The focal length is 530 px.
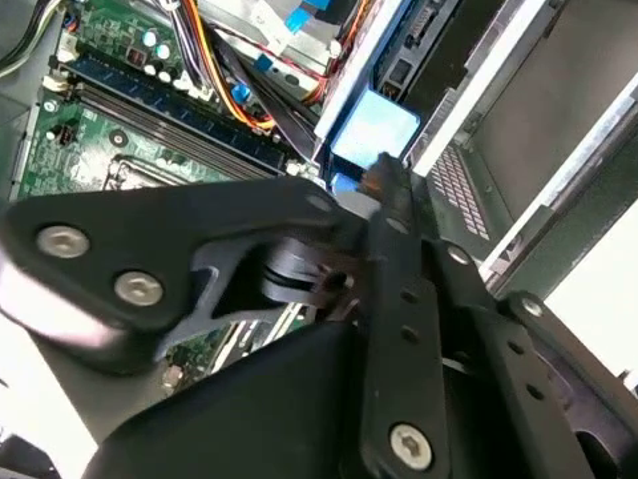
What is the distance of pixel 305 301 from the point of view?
11.6cm

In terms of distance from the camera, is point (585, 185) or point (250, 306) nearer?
point (250, 306)

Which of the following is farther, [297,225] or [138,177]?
[138,177]

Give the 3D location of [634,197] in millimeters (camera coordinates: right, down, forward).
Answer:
(107, -14, 170)

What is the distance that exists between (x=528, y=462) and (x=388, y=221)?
0.065 metres

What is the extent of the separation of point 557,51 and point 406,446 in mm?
263

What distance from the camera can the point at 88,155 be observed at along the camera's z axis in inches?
13.89

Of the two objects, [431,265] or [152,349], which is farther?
[431,265]

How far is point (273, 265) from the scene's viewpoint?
11.2 centimetres

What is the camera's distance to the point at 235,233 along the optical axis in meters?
0.097

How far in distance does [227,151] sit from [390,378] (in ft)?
0.887

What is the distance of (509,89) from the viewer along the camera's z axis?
1.015 ft

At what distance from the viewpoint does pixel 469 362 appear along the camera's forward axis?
0.318ft

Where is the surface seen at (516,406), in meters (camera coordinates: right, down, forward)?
(0.030, 0.026, 0.080)

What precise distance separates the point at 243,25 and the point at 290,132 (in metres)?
0.099

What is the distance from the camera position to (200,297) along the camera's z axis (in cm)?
9.8

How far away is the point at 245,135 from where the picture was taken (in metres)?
0.326

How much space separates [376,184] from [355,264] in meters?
0.040

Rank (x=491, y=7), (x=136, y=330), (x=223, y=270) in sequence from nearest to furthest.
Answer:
(x=136, y=330) < (x=223, y=270) < (x=491, y=7)

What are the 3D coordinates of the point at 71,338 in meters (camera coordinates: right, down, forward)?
(-0.032, 0.013, 0.071)

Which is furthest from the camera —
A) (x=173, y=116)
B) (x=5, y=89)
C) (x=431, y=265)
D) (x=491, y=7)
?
(x=5, y=89)

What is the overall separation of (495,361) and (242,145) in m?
0.257

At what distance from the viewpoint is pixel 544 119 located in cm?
25.0
